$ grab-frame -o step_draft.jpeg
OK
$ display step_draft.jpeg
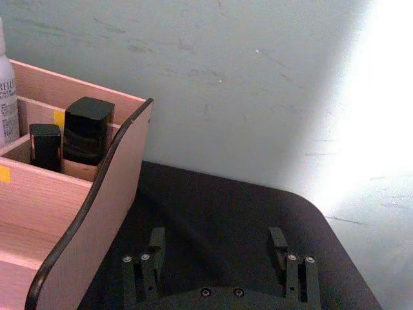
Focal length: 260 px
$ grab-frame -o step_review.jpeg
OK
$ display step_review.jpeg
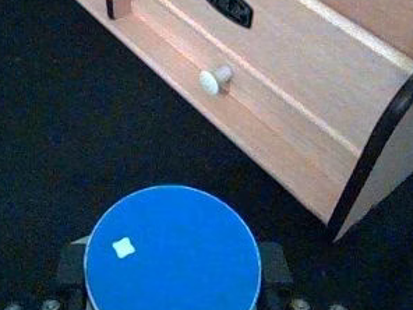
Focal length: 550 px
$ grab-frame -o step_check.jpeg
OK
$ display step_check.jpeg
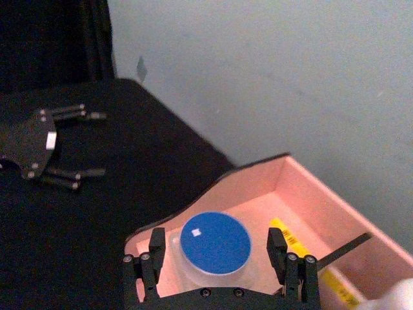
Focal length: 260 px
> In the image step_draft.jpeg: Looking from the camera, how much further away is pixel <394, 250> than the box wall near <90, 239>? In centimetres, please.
37.7
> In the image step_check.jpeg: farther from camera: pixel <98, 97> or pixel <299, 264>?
pixel <98, 97>
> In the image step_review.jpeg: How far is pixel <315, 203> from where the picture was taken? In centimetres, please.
24.9
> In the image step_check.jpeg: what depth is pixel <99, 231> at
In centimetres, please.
34.4
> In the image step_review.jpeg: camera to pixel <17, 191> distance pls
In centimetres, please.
24.6
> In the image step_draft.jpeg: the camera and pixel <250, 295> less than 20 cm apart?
Yes.
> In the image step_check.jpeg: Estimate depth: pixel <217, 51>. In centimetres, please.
42.9
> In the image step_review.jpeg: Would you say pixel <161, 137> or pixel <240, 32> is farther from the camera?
pixel <161, 137>
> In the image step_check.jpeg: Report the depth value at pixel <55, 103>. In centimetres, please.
61.7
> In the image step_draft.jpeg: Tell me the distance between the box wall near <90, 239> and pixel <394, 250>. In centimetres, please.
65.2
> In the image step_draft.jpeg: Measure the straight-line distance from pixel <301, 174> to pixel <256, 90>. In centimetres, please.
17.9
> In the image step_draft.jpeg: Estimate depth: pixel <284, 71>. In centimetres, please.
35.8
